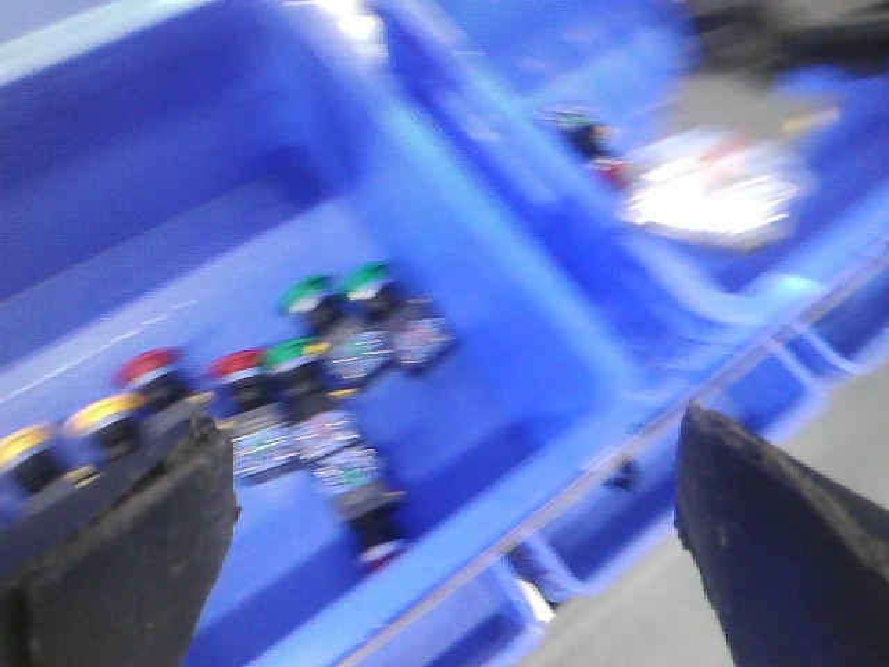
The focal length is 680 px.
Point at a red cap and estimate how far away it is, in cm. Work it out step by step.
Location: (236, 361)
Endpoints: (209, 371), (261, 355)
Size in the image = √((261 - 209)² + (371 - 355)²) = 54 px
Physical size ≈ 3.3 cm
Depth = focal length × physical size / size in the image = 680 × 3.3 / 54 = 41.6 cm
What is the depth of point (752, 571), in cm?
8.5
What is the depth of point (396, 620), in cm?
24.3
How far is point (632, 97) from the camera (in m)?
0.580
